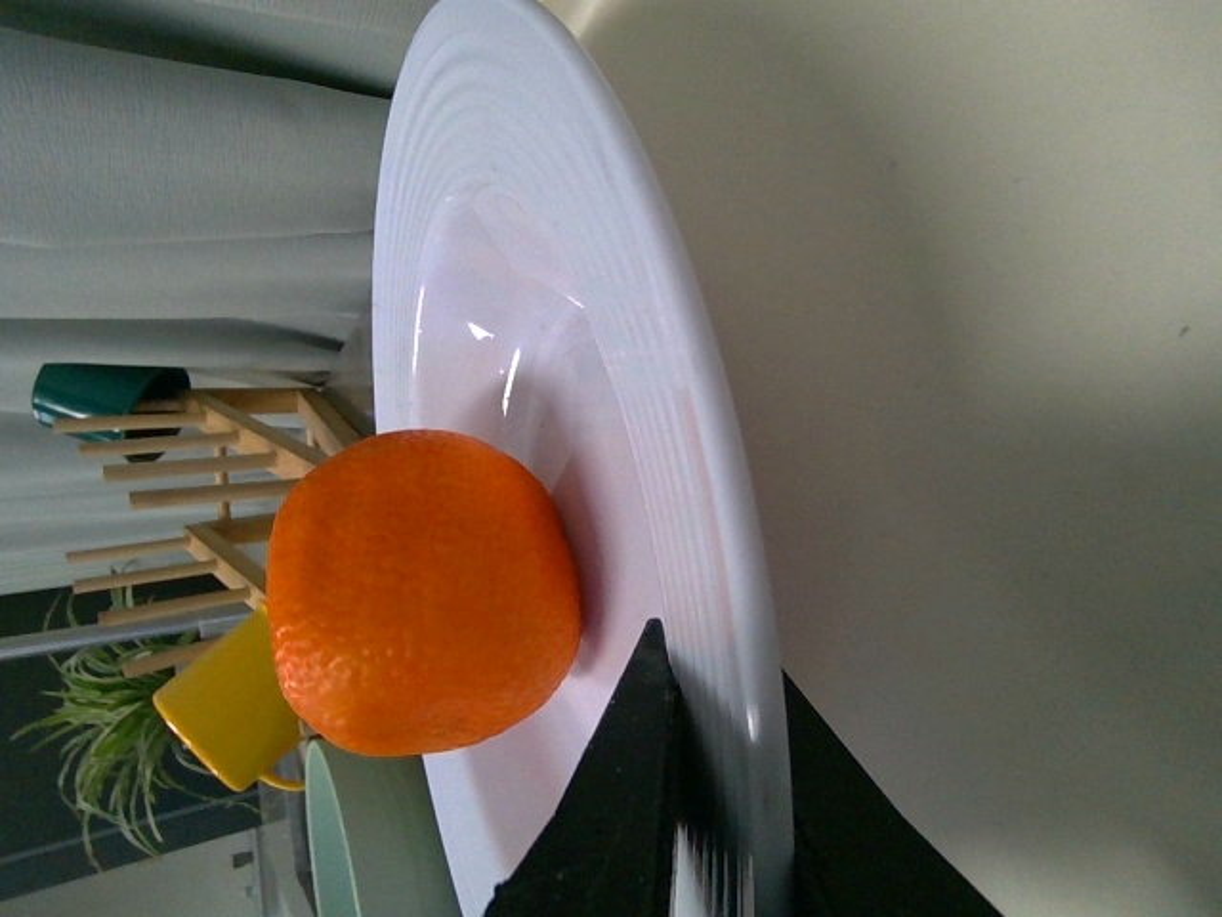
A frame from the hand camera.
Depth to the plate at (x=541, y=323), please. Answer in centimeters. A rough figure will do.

The camera is 17 centimeters from the plate at (x=541, y=323).

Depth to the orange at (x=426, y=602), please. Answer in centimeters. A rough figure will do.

The camera is 14 centimeters from the orange at (x=426, y=602).

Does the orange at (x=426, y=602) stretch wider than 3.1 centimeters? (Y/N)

Y

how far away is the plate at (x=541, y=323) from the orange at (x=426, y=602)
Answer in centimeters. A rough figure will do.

It's about 7 centimeters.

